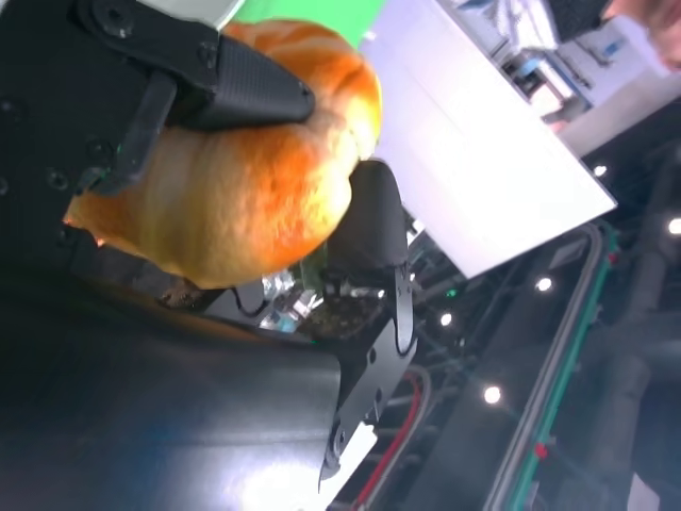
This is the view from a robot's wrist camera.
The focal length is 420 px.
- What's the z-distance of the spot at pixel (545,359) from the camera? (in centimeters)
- 372.9 cm.
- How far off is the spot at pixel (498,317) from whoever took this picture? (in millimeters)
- 4928 mm.
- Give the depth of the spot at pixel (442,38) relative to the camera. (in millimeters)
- 2269 mm.
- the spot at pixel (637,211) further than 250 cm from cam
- Yes.
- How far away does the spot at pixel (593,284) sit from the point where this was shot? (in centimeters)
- 371.0 cm.
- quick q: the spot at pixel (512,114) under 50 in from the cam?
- No.
